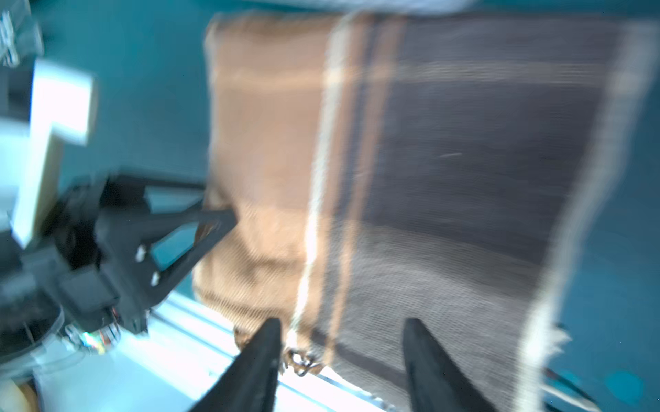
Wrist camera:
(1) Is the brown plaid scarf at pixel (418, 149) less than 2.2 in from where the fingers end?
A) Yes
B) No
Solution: B
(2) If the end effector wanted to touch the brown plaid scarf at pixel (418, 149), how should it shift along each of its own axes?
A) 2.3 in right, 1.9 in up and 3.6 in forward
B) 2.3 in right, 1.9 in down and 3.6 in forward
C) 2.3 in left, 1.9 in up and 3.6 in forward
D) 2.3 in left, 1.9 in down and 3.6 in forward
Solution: A
